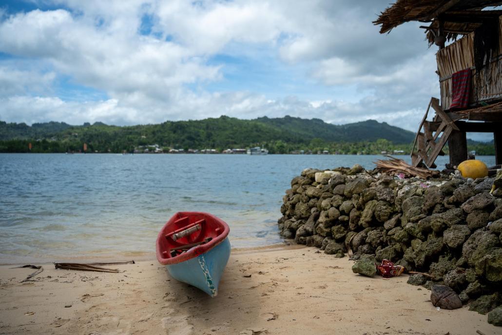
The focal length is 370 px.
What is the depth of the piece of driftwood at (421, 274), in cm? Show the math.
Opposite edges: (408, 272), (432, 275)
Real size ≈ 38.6 cm
Size in the image = √((432 − 408)² + (275 − 272)²) = 24 px
Depth = focal length × real size ÷ size in the image = 370 × 38.6 ÷ 24 = 595.1 cm
